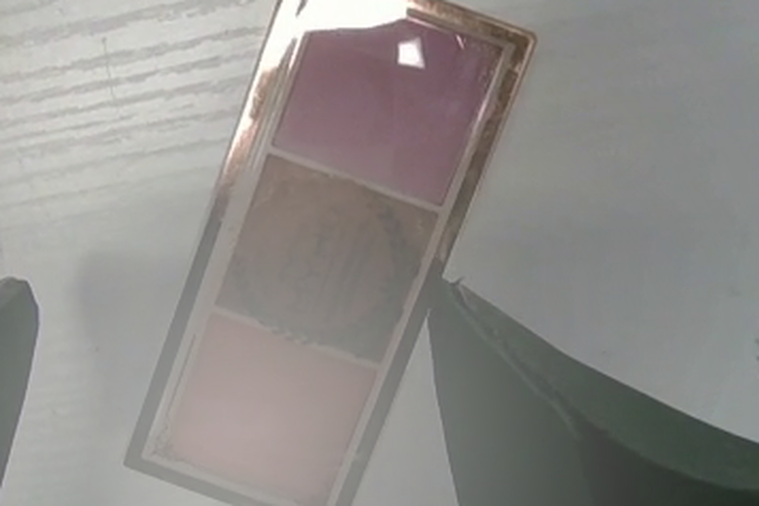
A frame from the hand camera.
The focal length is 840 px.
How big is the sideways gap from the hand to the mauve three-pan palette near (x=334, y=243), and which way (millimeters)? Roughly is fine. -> right by 19
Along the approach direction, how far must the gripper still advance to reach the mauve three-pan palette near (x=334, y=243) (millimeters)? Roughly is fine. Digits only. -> 14
